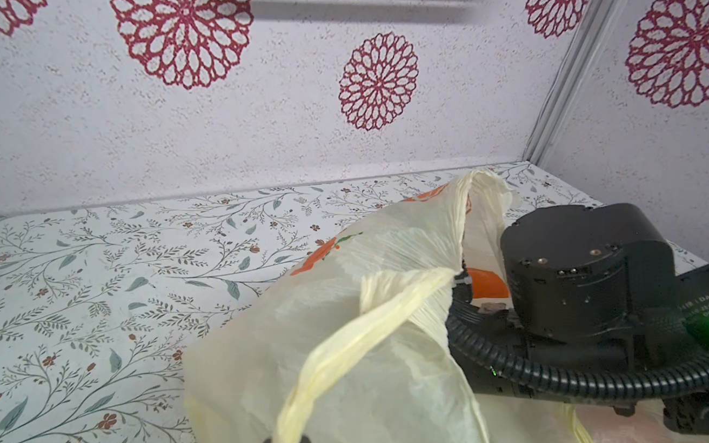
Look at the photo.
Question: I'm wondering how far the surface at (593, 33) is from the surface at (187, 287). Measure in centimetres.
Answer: approximately 92.7 centimetres

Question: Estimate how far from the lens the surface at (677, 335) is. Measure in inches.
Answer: approximately 7.4 inches

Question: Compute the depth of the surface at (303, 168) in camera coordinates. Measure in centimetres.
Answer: approximately 74.5 centimetres

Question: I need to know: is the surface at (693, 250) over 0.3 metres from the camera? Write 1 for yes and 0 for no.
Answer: 1

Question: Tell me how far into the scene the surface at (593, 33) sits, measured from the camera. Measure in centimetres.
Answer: approximately 86.9 centimetres

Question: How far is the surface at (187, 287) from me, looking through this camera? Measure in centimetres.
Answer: approximately 44.3 centimetres

